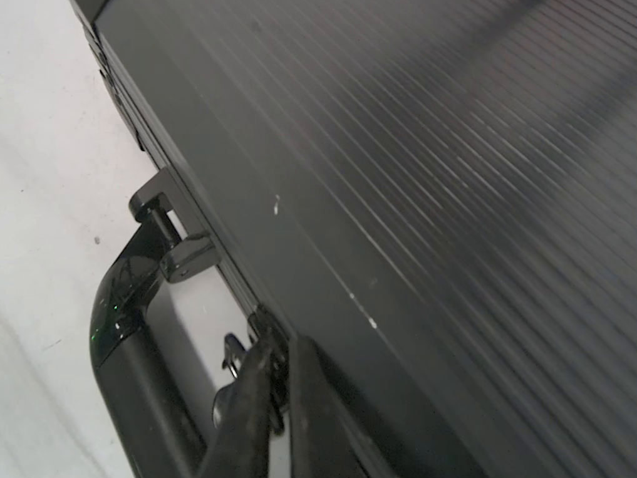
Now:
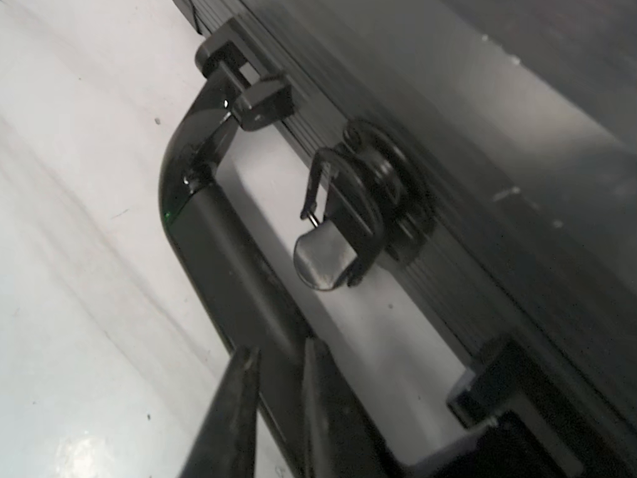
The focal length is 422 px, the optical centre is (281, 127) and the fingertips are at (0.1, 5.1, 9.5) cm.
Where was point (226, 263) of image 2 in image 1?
[150, 416]
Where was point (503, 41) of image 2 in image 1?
[365, 302]
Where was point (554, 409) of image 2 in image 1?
out of view
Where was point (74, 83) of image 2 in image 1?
[16, 195]
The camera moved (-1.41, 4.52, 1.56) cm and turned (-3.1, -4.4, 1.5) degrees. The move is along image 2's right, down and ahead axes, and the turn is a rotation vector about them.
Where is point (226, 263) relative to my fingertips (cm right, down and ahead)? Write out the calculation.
In image 1: (150, 416)
Lens distortion: small
With the camera's turn undone = (150, 416) rotated by (3.1, 4.4, -1.5) degrees = (195, 381)
Disparity in y = 381 - 263 = 118 px
Pixels from centre = 381 - 127 = 254 px
Depth = (focal length · move down - pixels from centre · move ahead) / disparity = (422 · 4.52 - 254 · 1.56) / 118 = (1907.44 - 396.24) / 118 = 1511.2 / 118 = 12.8 cm
Right of the camera ≈ -1.7 cm
Down from the camera ≈ 3.9 cm
From the fingertips = (right, down, depth) - fingertips = (-1.7, 3.9, 12.8) - (0.1, 5.1, 9.5) = (-1.8, -1.2, 3.3) cm
Would the fingertips close on that exact spot? no
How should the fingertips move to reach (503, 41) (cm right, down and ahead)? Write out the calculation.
In image 1: (365, 302)
Lens distortion: small
With the camera's turn undone = (365, 302) rotated by (3.1, 4.4, -1.5) degrees = (401, 276)
Disparity in y = 276 - 41 = 235 px
Pixels from centre = 276 - 127 = 149 px
Depth = (focal length · move down - pixels from centre · move ahead) / disparity = (422 · 4.52 - 149 · 1.56) / 235 = (1907.44 - 232.44) / 235 = 1675 / 235 = 7.1 cm
Right of the camera = (x - centre x) · depth / focal length = (503 - 281) · 7.1 / 422 = 3.7 cm
Down from the camera = (y - centre y) · depth / focal length = (41 - 127) · 7.1 / 422 = -1.4 cm
From the fingertips = (right, down, depth) - fingertips = (3.7, -1.4, 7.1) - (0.1, 5.1, 9.5) = (3.6, -6.5, -2.4) cm
Would the fingertips close on that exact spot? no
